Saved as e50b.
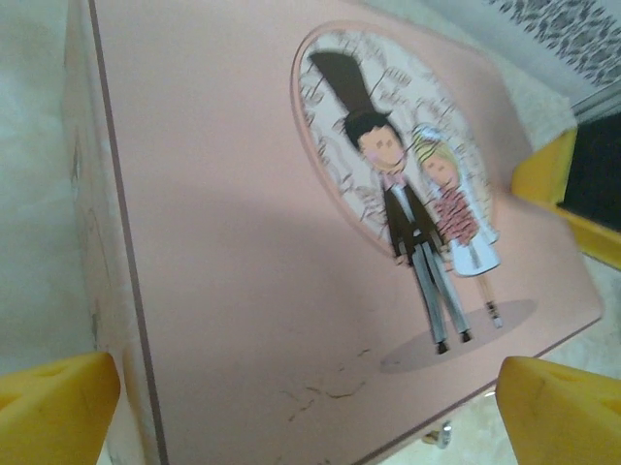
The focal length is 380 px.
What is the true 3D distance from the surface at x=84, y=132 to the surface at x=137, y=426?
81 mm
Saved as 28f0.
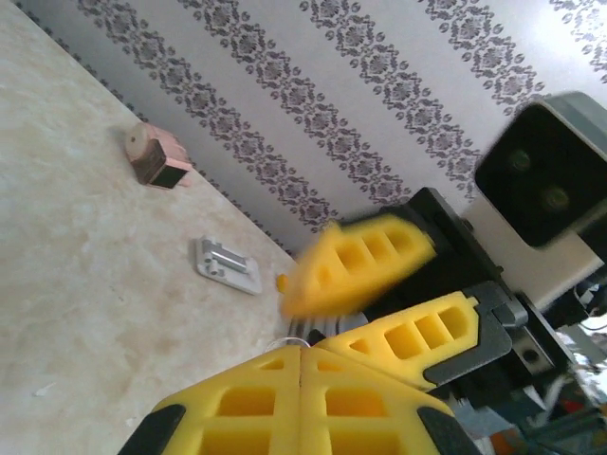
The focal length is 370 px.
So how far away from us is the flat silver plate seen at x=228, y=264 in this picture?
525 mm
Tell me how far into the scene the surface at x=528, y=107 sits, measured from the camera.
129 mm
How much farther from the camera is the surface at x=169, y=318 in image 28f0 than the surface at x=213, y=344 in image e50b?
323 mm
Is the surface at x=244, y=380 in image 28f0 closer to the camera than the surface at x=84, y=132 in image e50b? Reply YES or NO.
YES
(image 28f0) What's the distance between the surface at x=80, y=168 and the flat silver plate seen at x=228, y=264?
222 mm
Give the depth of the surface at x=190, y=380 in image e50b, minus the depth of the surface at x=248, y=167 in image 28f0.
-638 mm
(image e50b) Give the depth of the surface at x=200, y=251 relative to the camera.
93 mm
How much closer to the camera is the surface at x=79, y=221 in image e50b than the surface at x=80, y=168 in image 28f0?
301 mm
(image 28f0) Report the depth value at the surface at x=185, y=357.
393 mm
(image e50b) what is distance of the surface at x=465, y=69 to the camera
220 mm
